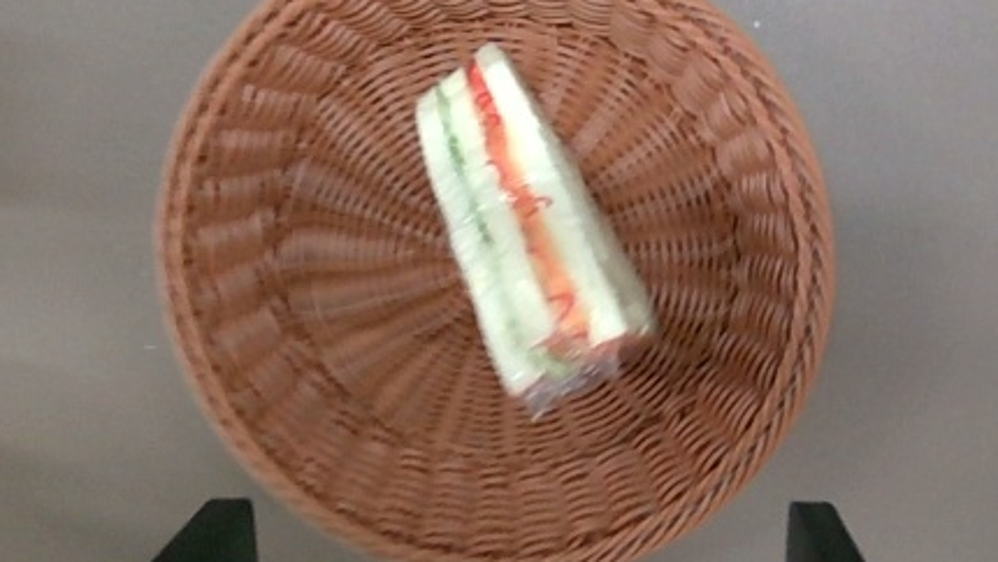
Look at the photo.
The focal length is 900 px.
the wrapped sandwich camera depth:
318 mm
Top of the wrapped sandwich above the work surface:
132 mm
